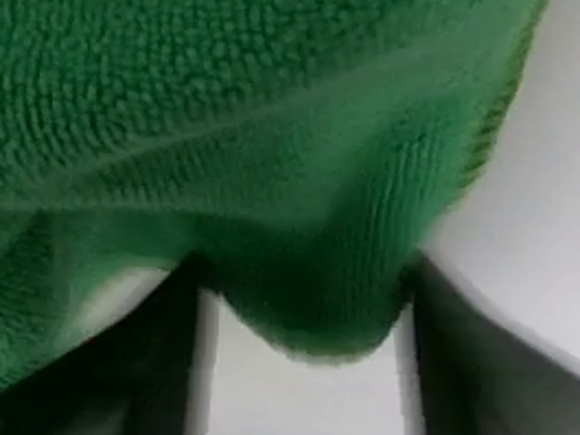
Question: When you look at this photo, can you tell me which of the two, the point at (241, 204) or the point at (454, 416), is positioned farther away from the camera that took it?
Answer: the point at (241, 204)

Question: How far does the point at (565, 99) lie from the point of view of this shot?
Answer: 4.4 in

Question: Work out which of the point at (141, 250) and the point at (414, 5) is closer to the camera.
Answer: the point at (414, 5)

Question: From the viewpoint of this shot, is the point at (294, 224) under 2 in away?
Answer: no

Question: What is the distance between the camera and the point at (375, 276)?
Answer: 5.1 in

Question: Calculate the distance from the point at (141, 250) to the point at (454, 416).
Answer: 2.4 in

